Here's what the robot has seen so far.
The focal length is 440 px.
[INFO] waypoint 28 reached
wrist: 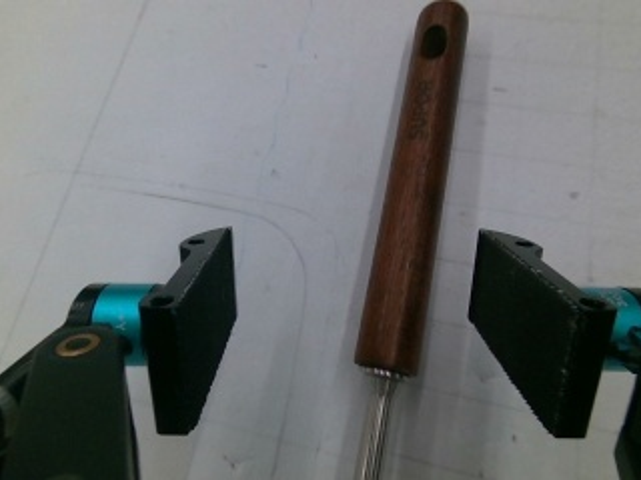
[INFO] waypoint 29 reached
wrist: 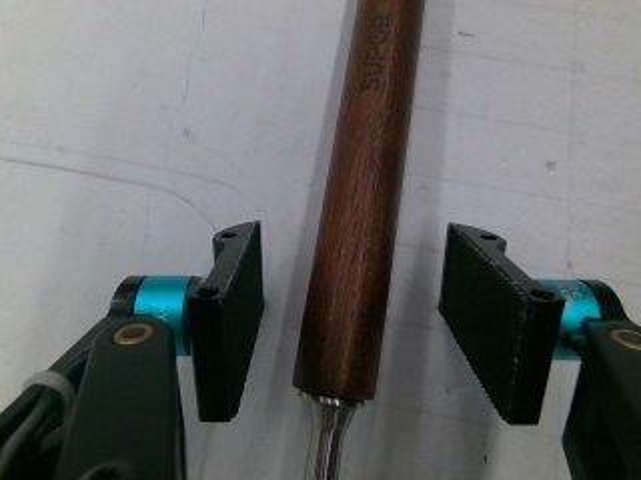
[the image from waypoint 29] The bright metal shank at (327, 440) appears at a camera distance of 81 millimetres.
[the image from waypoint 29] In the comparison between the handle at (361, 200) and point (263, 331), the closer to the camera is the handle at (361, 200).
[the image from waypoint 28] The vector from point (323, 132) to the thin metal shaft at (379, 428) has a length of 99 millimetres.
